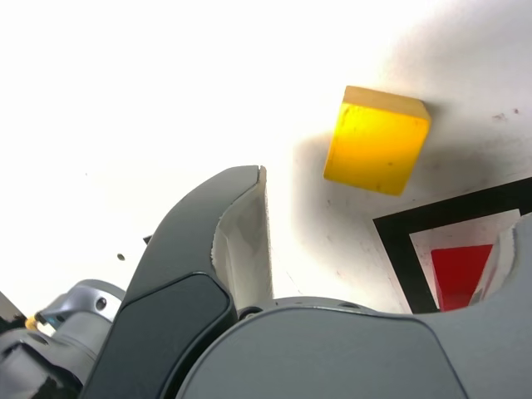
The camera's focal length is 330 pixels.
(1) Which one is deeper in the image, the yellow cube at [376, 138] or the red cube at [460, 274]?
Solution: The red cube.
(2) Check whether the width of the yellow cube at [376, 138] is under 2 inches.
Solution: Yes.
